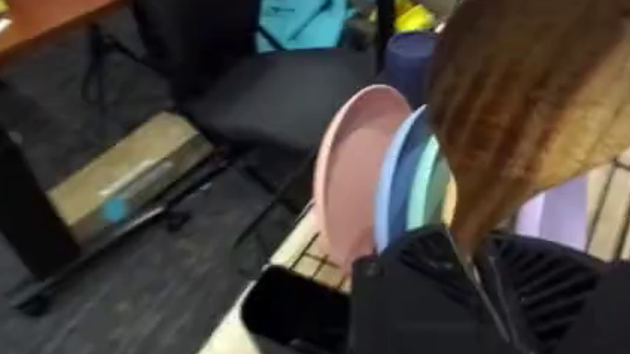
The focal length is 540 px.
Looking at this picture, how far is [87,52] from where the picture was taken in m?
2.661

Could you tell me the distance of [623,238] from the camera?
521 millimetres

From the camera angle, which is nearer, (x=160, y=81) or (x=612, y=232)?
(x=612, y=232)

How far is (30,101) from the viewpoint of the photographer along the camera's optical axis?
2391mm

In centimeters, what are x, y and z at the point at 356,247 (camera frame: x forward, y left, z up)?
(48.5, -3.8, -6.4)

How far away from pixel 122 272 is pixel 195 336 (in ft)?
1.145

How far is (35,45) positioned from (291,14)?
0.994 metres

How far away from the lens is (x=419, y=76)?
507 millimetres

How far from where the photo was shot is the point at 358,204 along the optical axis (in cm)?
49.2

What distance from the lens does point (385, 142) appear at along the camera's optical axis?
0.520 meters

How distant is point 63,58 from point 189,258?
4.940 feet

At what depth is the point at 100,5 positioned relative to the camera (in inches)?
51.29

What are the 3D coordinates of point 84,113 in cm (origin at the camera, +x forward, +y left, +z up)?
(228.8, 94.8, 25.9)

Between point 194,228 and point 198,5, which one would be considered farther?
point 194,228

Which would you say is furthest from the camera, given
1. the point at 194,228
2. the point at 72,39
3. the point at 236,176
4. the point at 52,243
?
the point at 72,39

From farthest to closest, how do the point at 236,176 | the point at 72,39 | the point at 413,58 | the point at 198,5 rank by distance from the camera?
the point at 72,39
the point at 236,176
the point at 198,5
the point at 413,58

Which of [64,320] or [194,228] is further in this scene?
[194,228]

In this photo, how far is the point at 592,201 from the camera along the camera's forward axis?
1.843 feet

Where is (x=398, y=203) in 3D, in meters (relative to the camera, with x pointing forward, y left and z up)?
(0.396, -0.062, -0.019)

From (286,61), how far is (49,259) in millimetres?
869

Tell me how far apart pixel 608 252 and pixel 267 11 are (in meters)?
1.735

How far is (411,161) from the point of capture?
0.405m

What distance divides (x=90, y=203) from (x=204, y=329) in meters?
0.558
